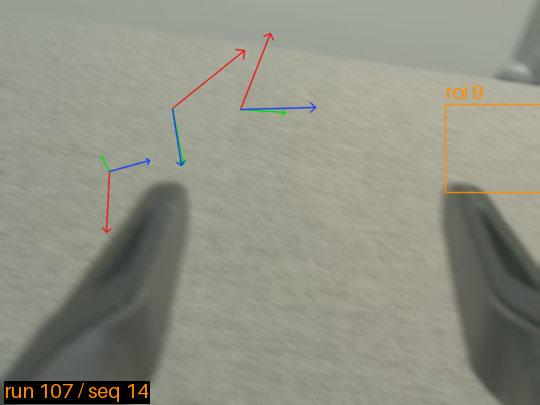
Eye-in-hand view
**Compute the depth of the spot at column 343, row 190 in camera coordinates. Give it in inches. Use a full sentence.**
The picture puts the spot at column 343, row 190 at a depth of 11.3 inches.

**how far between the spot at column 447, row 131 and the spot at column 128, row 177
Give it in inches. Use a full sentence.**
The distance of the spot at column 447, row 131 from the spot at column 128, row 177 is about 6.9 inches.

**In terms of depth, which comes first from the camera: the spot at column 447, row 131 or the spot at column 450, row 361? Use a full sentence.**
The spot at column 447, row 131 and the spot at column 450, row 361 differ in depth, and the closer of them is the spot at column 450, row 361.

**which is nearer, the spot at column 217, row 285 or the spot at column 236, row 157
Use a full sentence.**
Of the spot at column 217, row 285 and the spot at column 236, row 157, the shallower in depth is the spot at column 217, row 285.

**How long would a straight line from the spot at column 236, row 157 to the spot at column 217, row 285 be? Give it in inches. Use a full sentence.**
The Euclidean distance from the spot at column 236, row 157 to the spot at column 217, row 285 measures 3.1 inches.

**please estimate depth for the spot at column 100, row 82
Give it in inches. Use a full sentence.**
The spot at column 100, row 82 lies at roughly 13.4 inches from the camera.

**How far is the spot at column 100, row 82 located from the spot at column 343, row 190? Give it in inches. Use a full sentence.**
A straight line from the spot at column 100, row 82 to the spot at column 343, row 190 would be 5.8 inches long.

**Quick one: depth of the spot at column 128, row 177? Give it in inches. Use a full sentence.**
The distance from the camera to the spot at column 128, row 177 is 11.0 inches.

